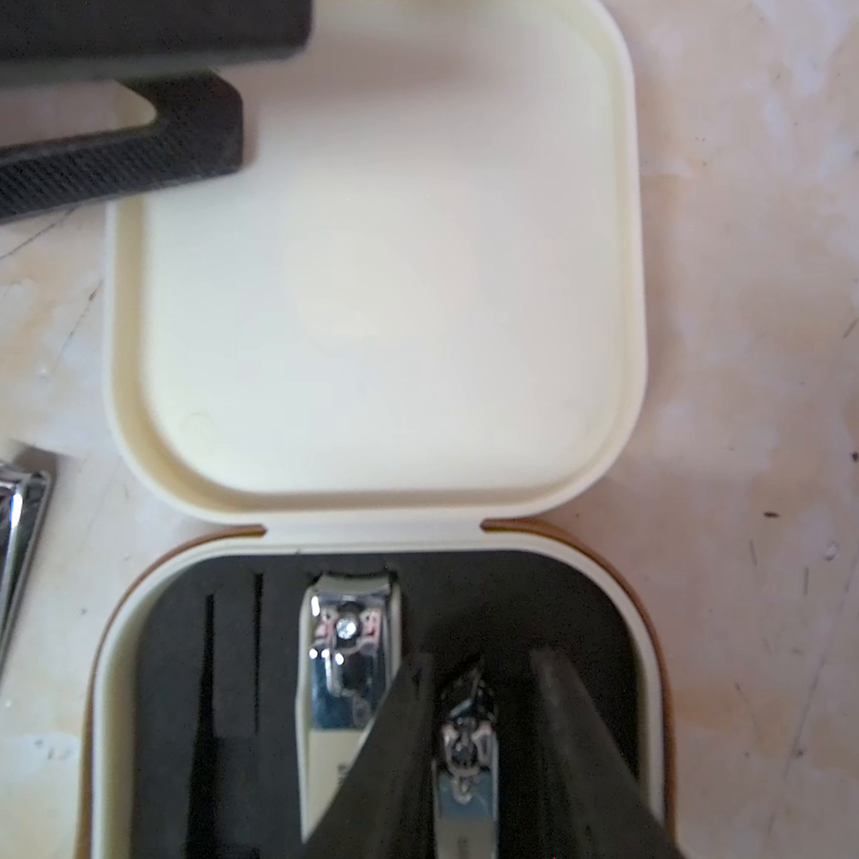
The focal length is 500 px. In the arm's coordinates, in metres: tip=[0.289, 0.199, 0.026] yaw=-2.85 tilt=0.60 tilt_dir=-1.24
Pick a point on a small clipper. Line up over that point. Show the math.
Small clipper: pixel (467, 745)
Spot straight below the gripper: (477, 695)
Gap right in the picture ≈ -0.002 m
Gap up in the picture ≈ -0.009 m
Picture right, in the arm's axes = (cos(yaw), sin(yaw)) = (cos(-2.85), sin(-2.85)) = (-0.958, -0.287)
Picture up, in the arm's axes = (-sin(yaw), cos(yaw)) = (0.287, -0.958)
Move = gap right * picture right + gap up * picture up = -0.002 * (-0.958, -0.287) + (-0.009) * (0.287, -0.958) = (-0.001, 0.009) m
Target = tip + move = (0.289, 0.199) + (-0.001, 0.009) = (0.288, 0.208) m
Length of the move = sqrt((-0.001)^2 + 0.009^2) = 0.009 m
Already lined up (within 0.02 m)? 0.009 < 0.02, so yes
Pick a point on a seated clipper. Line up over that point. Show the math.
Seated clipper: pixel (349, 653)
Spot straight below the gripper: (477, 695)
Gap right in the picture ≈ -0.025 m
Gap up in the picture ≈ 0.007 m
Picture right, in the arm's axes = (cos(yaw), sin(yaw)) = (cos(-2.85), sin(-2.85)) = (-0.958, -0.287)
Picture up, in the arm's axes = (-sin(yaw), cos(yaw)) = (0.287, -0.958)
Move = gap right * picture right + gap up * picture up = -0.025 * (-0.958, -0.287) + 0.007 * (0.287, -0.958) = (0.026, 0.000) m
Target = tip + move = (0.289, 0.199) + (0.026, 0.000) = (0.315, 0.199) m
Length of the move = sqrt(0.026^2 + 0.000^2) = 0.026 m
Already lined up (within 0.02 m)? 0.026 >= 0.02, so no
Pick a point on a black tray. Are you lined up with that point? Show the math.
Black tray: pixel (172, 672)
Spot straight below the gripper: (477, 695)
Gap right in the picture ≈ -0.064 m
Gap up in the picture ≈ 0.002 m
Picture right, in the arm's axes = (cos(yaw), sin(yaw)) = (cos(-2.85), sin(-2.85)) = (-0.958, -0.287)
Picture up, in the arm's axes = (-sin(yaw), cos(yaw)) = (0.287, -0.958)
Move = gap right * picture right + gap up * picture up = -0.064 * (-0.958, -0.287) + 0.002 * (0.287, -0.958) = (0.062, 0.016) m
Target = tip + move = (0.289, 0.199) + (0.062, 0.016) = (0.351, 0.215) m
Length of the move = sqrt(0.062^2 + 0.016^2) = 0.064 m
Lined up (within 0.02 m)? 0.064 >= 0.02, so no
